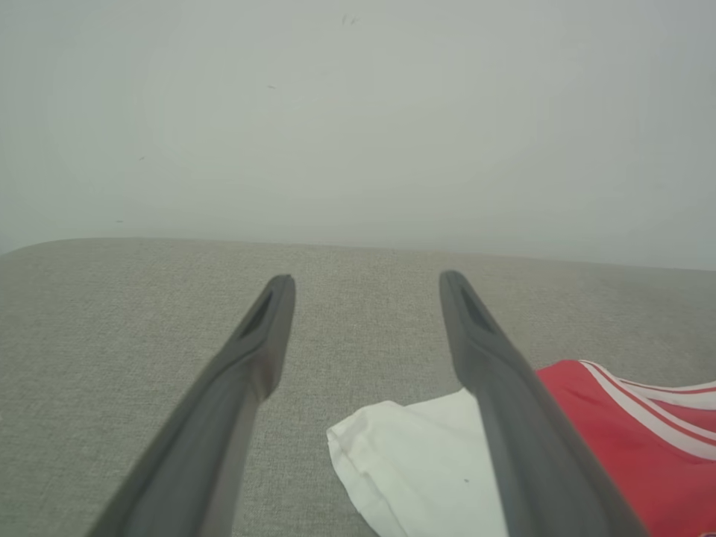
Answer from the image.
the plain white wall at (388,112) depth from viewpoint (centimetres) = 53.3
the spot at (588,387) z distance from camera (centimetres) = 24.7
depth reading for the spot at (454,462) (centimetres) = 21.7
